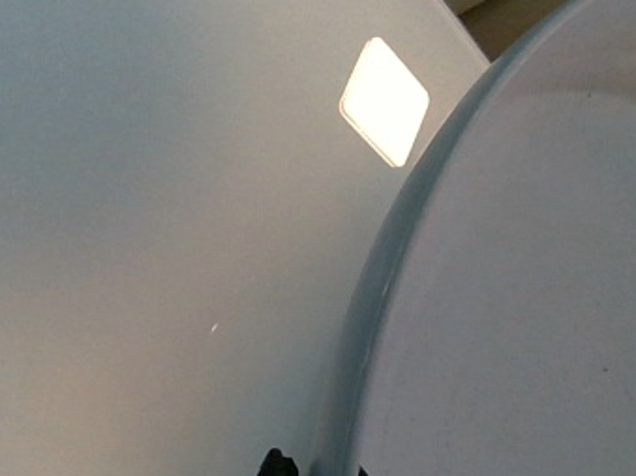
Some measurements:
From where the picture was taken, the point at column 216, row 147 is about 445 mm away.
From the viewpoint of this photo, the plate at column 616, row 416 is 150 mm away.
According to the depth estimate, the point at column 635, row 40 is 146 mm from the camera.
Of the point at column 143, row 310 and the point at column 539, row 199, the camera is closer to the point at column 539, row 199.
